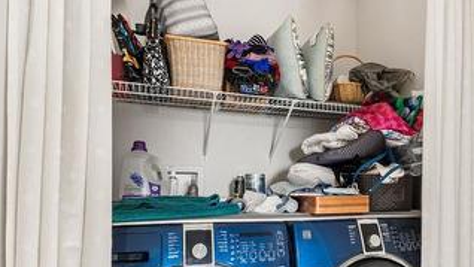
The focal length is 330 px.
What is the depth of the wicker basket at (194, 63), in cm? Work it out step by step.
Endpoints: (168, 61), (224, 61)
Physical span ≈ 25.0 cm
Span in the image = 224 - 168 = 56 px
Depth = focal length * physical span / span in the image = 330 * 25.0 / 56 = 147.3 cm
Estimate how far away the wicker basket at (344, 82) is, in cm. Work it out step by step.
Endpoints: (350, 54), (347, 103)
Physical span ≈ 26.7 cm
Span in the image = sqrt((350 - 347)^2 + (103 - 54)^2) = 49 px
Depth = focal length * physical span / span in the image = 330 * 26.7 / 49 = 179.8 cm
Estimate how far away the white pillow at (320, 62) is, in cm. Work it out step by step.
Endpoints: (321, 26), (321, 101)
Physical span ≈ 37.5 cm
Span in the image = 101 - 26 = 75 px
Depth = focal length * physical span / span in the image = 330 * 37.5 / 75 = 165.0 cm
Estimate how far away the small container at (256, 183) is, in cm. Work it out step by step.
Endpoints: (244, 183), (266, 183)
Physical span ≈ 12.2 cm
Span in the image = 266 - 244 = 22 px
Depth = focal length * physical span / span in the image = 330 * 12.2 / 22 = 183.0 cm
